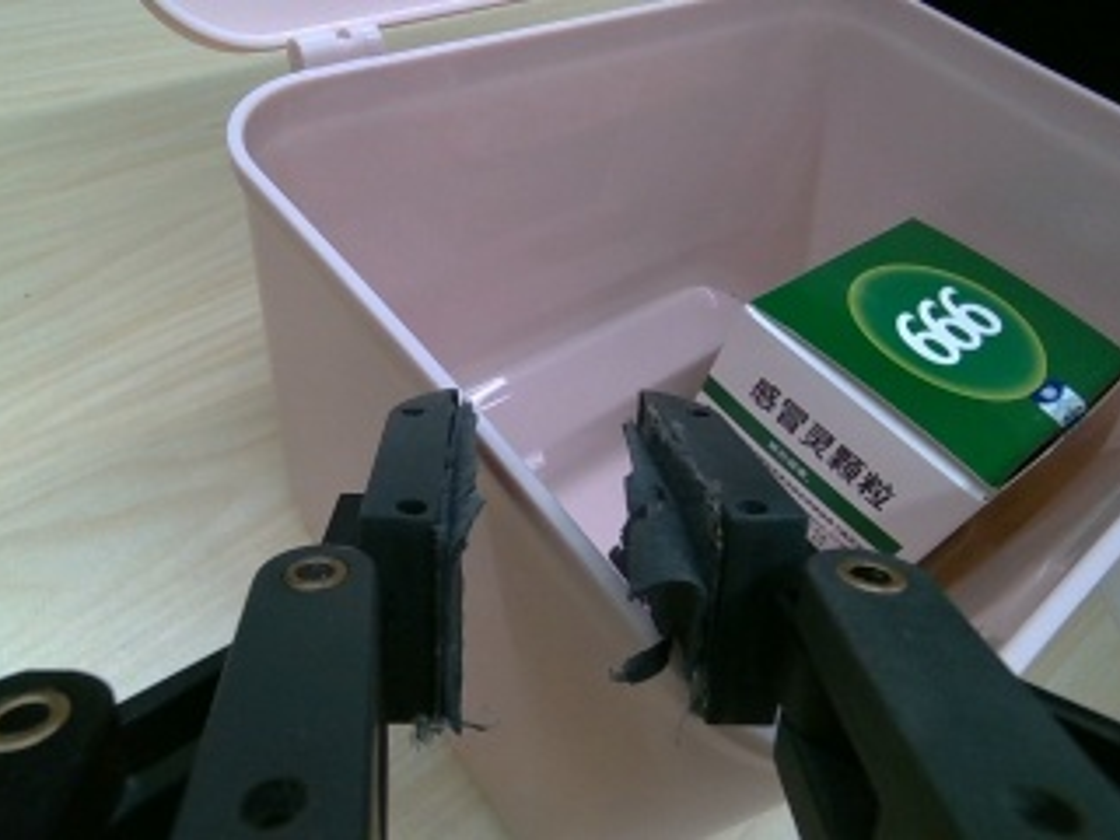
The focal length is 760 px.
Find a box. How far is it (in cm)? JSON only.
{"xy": [904, 376], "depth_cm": 19.3}
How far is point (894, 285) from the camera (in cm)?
21.7
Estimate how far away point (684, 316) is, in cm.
31.2
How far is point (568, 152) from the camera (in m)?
0.222
